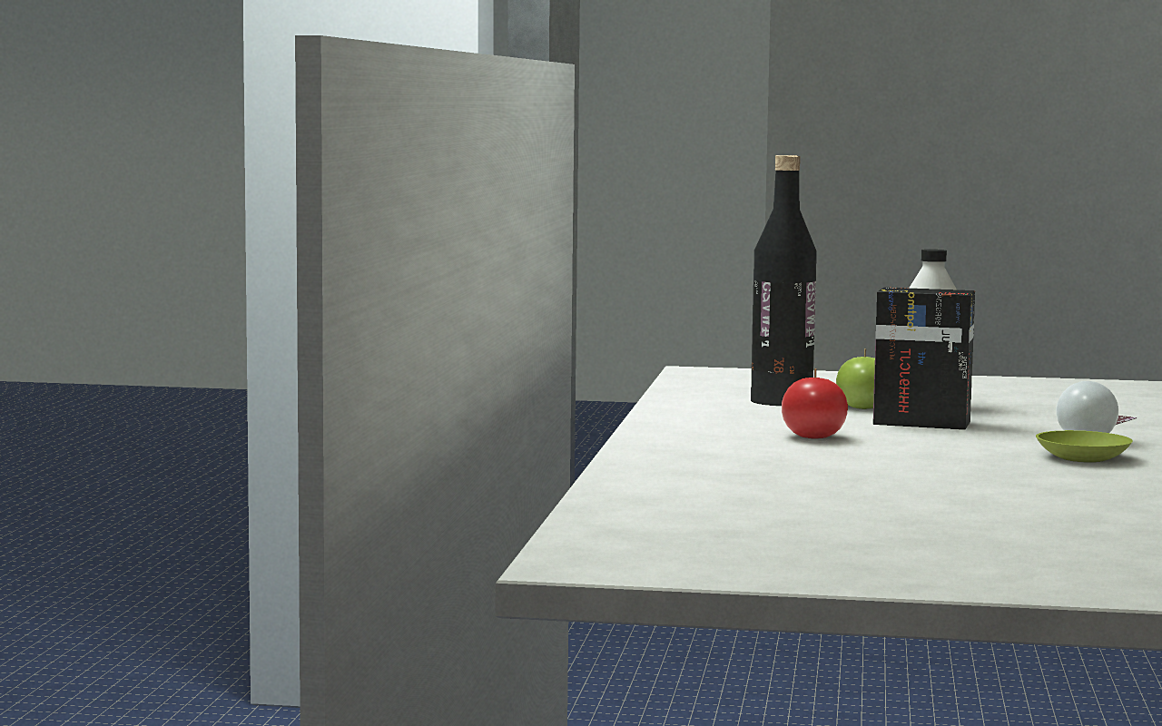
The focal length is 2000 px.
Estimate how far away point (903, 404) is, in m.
2.280
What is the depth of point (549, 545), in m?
1.658
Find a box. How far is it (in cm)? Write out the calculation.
Location: (923, 358)
Edge pixels: (921, 427), (926, 289)
Size in pixels = √((926 − 921)² + (427 − 289)²) = 138 px
True size ≈ 15.8 cm
Depth = focal length × true size ÷ size in pixels = 2000 × 15.8 ÷ 138 = 229.0 cm
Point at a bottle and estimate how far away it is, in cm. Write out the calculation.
Location: (782, 293)
Edge pixels: (781, 405), (787, 156)
Size in pixels = √((787 − 781)² + (405 − 156)²) = 249 px
True size ≈ 30.1 cm
Depth = focal length × true size ÷ size in pixels = 2000 × 30.1 ÷ 249 = 241.8 cm
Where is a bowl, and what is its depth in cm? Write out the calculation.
Location: (1083, 445)
Edge pixels: (1042, 446), (1128, 446)
Size in pixels = 1128 − 1042 = 86 px
True size ≈ 8.6 cm
Depth = focal length × true size ÷ size in pixels = 2000 × 8.6 ÷ 86 = 200.0 cm
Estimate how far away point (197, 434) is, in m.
6.109
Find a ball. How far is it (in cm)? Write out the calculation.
Location: (1088, 407)
Edge pixels: (1057, 404), (1118, 408)
Size in pixels = √((1118 − 1057)² + (408 − 404)²) = 61 px
True size ≈ 6.4 cm
Depth = focal length × true size ÷ size in pixels = 2000 × 6.4 ÷ 61 = 209.8 cm
